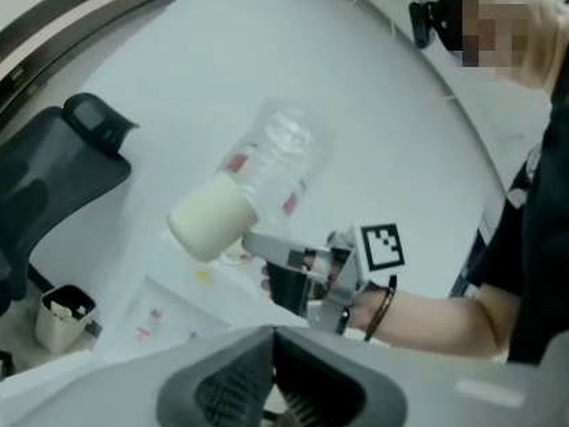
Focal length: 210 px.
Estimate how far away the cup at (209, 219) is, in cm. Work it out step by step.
True size ≈ 8.7 cm
Edges: (181, 243), (242, 193)
Size in the image = √((242 − 181)² + (243 − 193)²) = 79 px
Distance = focal length × true size ÷ size in the image = 210 × 8.7 ÷ 79 = 23.1 cm
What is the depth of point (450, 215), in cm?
132.2
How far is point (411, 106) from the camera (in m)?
1.18
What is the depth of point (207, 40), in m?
0.88
